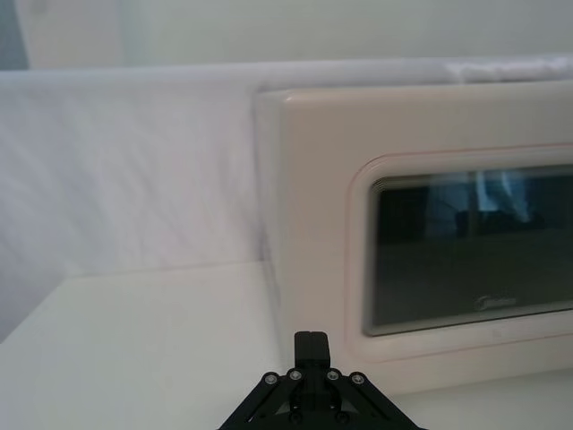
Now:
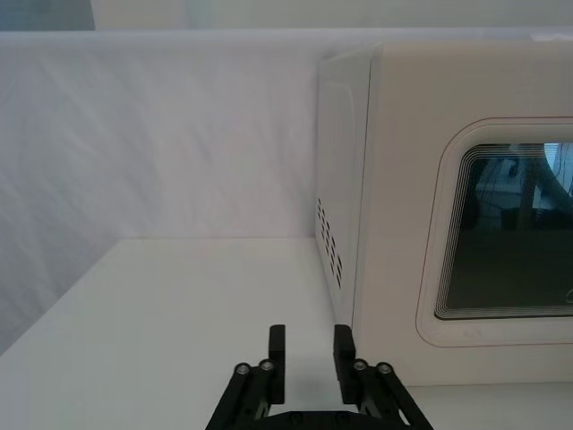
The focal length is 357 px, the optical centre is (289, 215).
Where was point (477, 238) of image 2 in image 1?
[393, 259]
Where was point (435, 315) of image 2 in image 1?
[364, 333]
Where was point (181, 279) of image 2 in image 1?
[128, 316]
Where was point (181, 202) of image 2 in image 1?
[127, 236]
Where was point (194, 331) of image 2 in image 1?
[141, 369]
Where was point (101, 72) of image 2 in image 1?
[34, 111]
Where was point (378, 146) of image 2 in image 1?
[291, 183]
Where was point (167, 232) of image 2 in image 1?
[114, 267]
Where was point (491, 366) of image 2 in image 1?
[422, 375]
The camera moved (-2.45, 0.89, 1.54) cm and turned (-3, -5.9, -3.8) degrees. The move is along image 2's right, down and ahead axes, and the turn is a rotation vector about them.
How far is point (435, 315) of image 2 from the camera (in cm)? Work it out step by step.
Same point in image 1: (364, 333)
Lens distortion: small
Without the rotation = (364, 333) rotated by (3, 5.9, 3.8) degrees = (394, 321)
Disparity in x = 394 − 435 = -41 px
Pixels from centre = 394 − 289 = 105 px
Depth = (focal length × move right − pixels from centre × move ahead) ÷ disparity = (357 × (-2.45) − 105 × 1.54) ÷ (-41) = (-874.65 − 161.7) ÷ (-41) = -1036.35 ÷ (-41) = 25.3 cm
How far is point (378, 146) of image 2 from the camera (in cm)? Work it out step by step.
Same point in image 1: (291, 183)
Lens distortion: small
Without the rotation = (291, 183) rotated by (3, 5.9, 3.8) degrees = (331, 165)
Disparity in x = 331 − 378 = -47 px
Pixels from centre = 331 − 289 = 42 px
Depth = (focal length × move right − pixels from centre × move ahead) ÷ disparity = (357 × (-2.45) − 42 × 1.54) ÷ (-47) = (-874.65 − 64.68) ÷ (-47) = -939.33 ÷ (-47) = 20.0 cm
